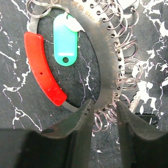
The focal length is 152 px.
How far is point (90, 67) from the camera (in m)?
0.161
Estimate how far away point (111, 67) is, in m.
0.162
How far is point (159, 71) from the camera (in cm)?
16.7
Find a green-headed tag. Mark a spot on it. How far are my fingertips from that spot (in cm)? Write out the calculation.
Where the fingertips would meet: at (104, 103), depth ≈ 14.9 cm
Green-headed tag: at (64, 38), depth ≈ 14.5 cm
Ahead = object depth - fingertip depth = 14.5 - 14.9 = -0.4 cm
Right of the fingertips ≈ -3.8 cm
Down from the fingertips ≈ -6.3 cm
Total distance = sqrt(ahead^2 + right^2 + down^2) = sqrt((-0.4)^2 + (-3.8)^2 + (-6.3)^2) = 7.4 cm
